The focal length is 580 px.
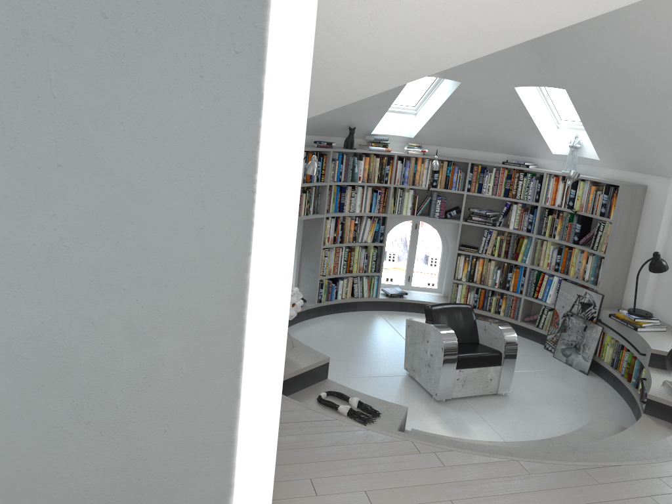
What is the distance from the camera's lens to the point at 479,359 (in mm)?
5354

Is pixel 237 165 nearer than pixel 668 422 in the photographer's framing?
Yes

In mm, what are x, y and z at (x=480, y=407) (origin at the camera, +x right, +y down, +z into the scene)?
(1306, 1571, 5274)

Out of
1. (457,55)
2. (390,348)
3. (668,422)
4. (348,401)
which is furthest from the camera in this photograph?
(390,348)

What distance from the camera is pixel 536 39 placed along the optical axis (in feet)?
17.2

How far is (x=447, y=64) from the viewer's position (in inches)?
132

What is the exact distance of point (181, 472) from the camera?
2238 mm

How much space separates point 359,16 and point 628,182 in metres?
4.71

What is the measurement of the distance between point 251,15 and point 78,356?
1306 mm

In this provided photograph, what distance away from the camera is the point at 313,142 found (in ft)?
22.7

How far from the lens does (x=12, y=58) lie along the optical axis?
1765mm

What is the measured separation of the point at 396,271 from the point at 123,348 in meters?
32.5

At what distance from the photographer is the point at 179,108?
1931 millimetres

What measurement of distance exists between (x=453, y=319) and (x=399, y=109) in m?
2.82

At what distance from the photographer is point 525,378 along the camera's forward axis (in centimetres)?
599

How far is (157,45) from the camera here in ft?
6.13

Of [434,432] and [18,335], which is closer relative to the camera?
[18,335]

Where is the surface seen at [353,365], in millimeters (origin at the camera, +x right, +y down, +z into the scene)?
(175, 1324, 5866)

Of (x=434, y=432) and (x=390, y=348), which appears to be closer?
(x=434, y=432)

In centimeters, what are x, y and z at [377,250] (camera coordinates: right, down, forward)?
(53, 20, 743)

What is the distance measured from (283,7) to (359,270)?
5.59m

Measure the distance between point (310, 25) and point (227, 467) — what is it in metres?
1.69

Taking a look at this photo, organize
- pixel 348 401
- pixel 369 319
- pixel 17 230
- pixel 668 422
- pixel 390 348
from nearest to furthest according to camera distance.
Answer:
pixel 17 230 → pixel 348 401 → pixel 668 422 → pixel 390 348 → pixel 369 319
